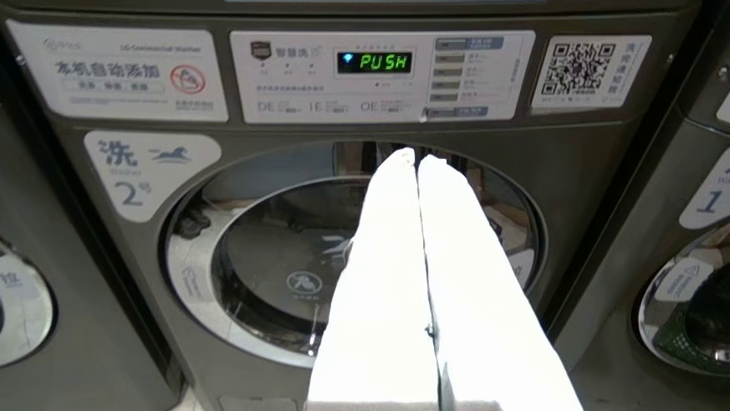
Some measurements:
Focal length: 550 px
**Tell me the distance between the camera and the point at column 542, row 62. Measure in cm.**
53.3 centimeters

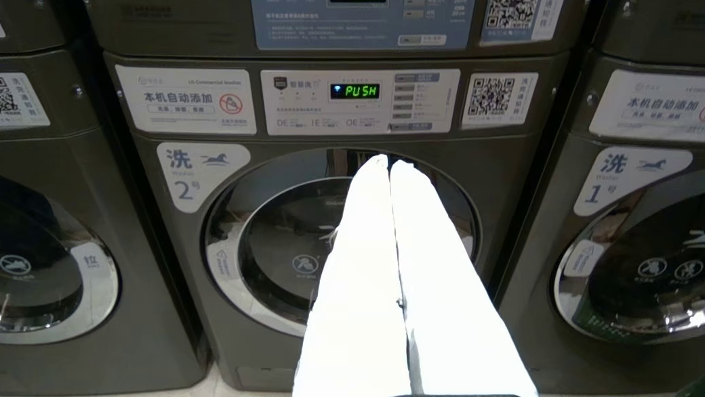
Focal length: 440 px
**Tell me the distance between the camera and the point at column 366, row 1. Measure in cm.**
55.4 centimeters

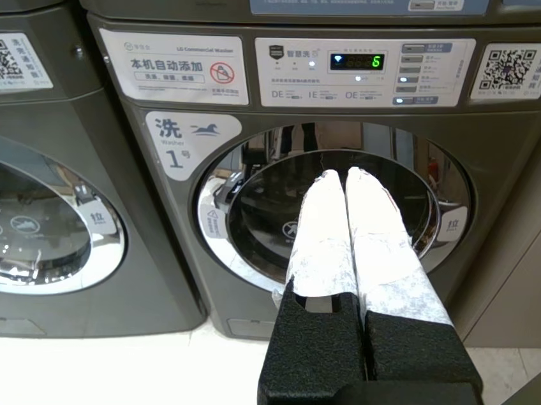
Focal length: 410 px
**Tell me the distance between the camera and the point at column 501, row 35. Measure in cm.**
49.0 centimeters

